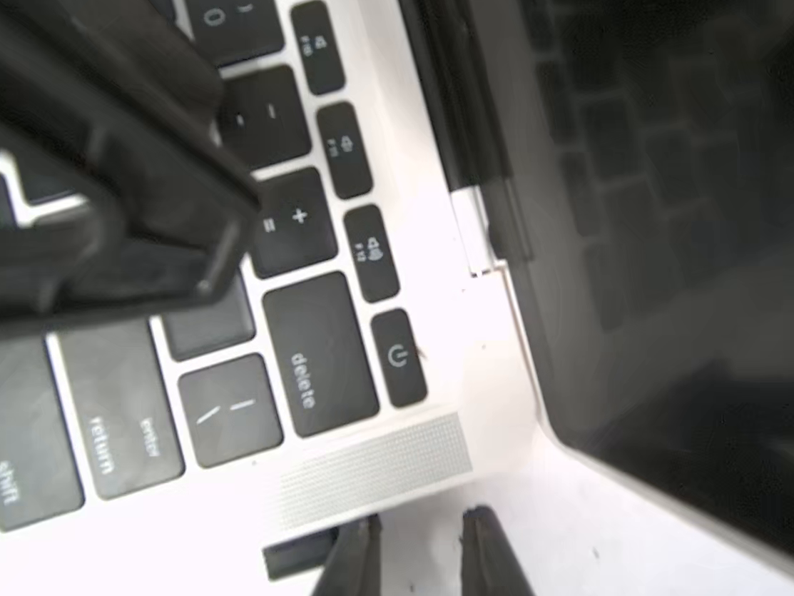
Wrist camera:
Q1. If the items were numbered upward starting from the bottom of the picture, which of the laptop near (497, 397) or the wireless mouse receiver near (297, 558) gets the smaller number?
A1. the wireless mouse receiver

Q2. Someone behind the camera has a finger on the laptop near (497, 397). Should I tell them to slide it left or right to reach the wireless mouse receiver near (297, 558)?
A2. left

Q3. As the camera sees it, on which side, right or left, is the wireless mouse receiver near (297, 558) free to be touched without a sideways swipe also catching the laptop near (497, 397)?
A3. left

